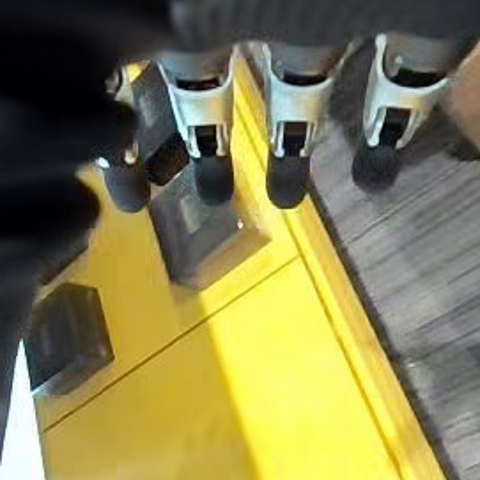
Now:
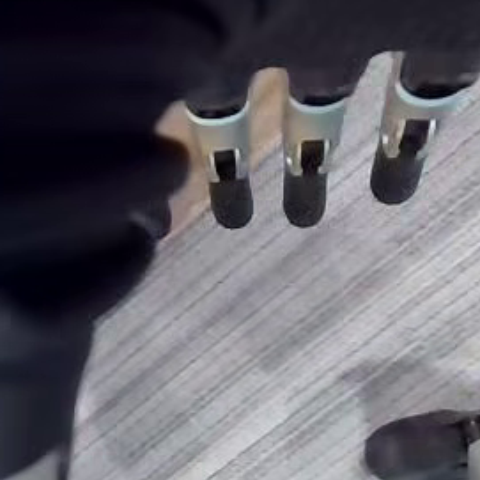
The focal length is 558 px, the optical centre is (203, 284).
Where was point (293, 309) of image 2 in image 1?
out of view
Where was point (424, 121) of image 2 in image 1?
on the gripper
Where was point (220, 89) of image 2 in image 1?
on the gripper
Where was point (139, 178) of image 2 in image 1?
on the gripper
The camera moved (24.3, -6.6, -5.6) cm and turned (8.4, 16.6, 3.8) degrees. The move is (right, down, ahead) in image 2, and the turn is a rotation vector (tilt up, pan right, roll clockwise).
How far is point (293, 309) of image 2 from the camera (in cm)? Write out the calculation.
In image 1: out of view, so can't triangulate
Estimated depth ≈ 62.7 cm
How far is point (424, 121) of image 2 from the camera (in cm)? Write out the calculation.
In image 1: it moves with the camera, so can't triangulate
Estimated depth ≈ 14.8 cm
